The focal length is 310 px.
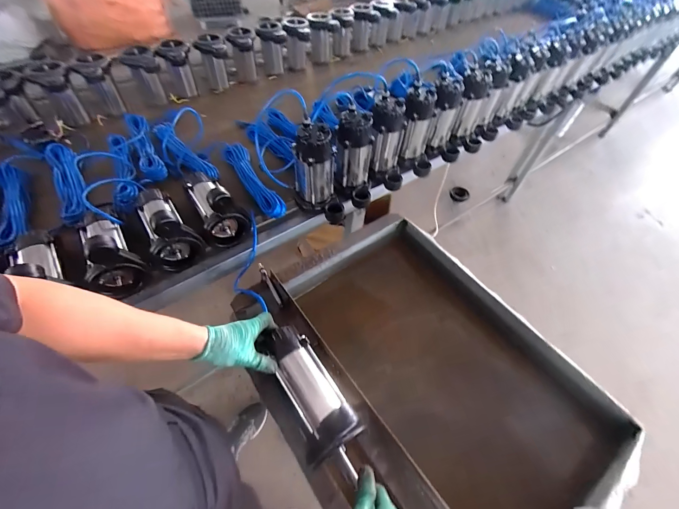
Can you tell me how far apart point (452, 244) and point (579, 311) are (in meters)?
0.856

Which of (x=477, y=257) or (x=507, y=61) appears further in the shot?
(x=477, y=257)

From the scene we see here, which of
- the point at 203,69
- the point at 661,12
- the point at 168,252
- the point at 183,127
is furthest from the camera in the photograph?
the point at 661,12

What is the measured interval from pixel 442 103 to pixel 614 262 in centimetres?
197.7

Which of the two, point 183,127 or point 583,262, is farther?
point 583,262

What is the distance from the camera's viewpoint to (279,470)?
122.9 cm

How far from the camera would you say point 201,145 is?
1115mm

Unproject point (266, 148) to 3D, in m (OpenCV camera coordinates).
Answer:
(-0.255, -0.371, 1.077)

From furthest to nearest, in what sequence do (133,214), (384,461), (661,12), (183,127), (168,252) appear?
(661,12) → (183,127) → (133,214) → (168,252) → (384,461)

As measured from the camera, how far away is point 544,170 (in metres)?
2.323

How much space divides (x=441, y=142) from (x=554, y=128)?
1.178m

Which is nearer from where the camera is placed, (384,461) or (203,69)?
(384,461)

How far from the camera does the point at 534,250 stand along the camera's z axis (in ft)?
6.856

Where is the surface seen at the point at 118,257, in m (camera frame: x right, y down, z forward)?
(-0.467, 0.007, 0.649)

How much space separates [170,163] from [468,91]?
1.027 meters

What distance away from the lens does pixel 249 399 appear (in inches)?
53.51

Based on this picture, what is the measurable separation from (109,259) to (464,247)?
1818mm

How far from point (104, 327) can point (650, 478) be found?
7.042 ft

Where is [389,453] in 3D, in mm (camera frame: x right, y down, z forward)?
(90, 358, 553)

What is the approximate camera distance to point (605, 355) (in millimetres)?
1690

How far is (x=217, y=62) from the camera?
1.302 m

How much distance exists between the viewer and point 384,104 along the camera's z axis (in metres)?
0.889

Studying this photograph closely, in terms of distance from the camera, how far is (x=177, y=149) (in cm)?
101.0
